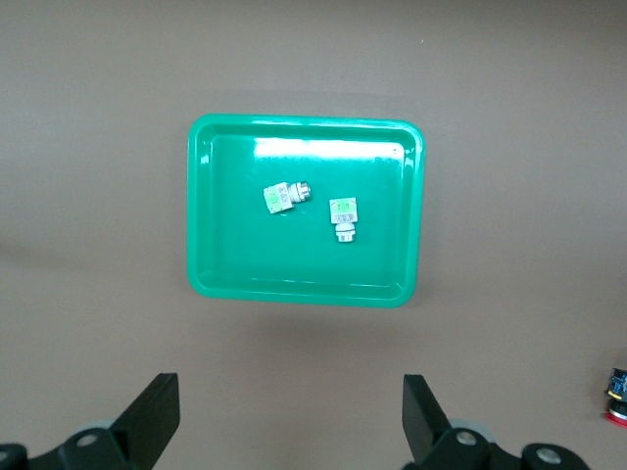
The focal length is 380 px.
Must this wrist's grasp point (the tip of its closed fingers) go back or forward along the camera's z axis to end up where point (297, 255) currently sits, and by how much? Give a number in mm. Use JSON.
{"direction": "forward", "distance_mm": 410}

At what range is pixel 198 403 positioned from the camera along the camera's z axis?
0.61 metres

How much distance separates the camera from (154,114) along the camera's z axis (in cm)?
56.2

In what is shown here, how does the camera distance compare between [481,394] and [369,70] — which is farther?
[481,394]

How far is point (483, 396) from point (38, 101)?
0.81 meters

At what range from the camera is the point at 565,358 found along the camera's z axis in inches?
22.43

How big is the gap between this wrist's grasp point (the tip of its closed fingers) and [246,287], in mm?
412

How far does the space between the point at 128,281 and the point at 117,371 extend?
15.2 centimetres

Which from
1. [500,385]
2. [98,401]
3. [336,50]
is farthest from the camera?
[98,401]

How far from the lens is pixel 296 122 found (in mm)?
528

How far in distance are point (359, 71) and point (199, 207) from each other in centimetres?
30.1

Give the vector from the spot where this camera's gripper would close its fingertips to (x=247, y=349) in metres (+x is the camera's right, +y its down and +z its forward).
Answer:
(-0.098, 0.110, 0.430)

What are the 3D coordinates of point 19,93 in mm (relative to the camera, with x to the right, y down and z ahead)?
(-449, -220, 569)

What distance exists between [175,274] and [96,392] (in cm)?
24.4

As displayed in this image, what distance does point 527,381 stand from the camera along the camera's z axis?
1.891 ft

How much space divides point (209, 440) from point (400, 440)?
30.8 centimetres

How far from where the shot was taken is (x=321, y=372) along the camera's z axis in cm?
59.2

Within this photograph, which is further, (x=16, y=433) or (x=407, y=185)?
(x=16, y=433)

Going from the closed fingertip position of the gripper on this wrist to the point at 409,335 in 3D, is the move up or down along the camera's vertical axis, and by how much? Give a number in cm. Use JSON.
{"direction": "down", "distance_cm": 8.4}

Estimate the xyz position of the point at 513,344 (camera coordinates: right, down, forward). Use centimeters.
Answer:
(29.9, 15.9, 57.1)

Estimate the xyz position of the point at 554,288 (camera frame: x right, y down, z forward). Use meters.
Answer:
(0.354, 0.073, 0.559)

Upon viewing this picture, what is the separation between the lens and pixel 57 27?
1.821 feet

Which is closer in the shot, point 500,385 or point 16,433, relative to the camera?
point 500,385

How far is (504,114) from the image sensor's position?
536mm

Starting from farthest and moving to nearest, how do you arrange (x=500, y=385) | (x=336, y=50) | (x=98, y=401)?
1. (x=98, y=401)
2. (x=500, y=385)
3. (x=336, y=50)

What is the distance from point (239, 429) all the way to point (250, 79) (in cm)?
54.4

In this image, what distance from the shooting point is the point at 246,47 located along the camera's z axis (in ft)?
1.79
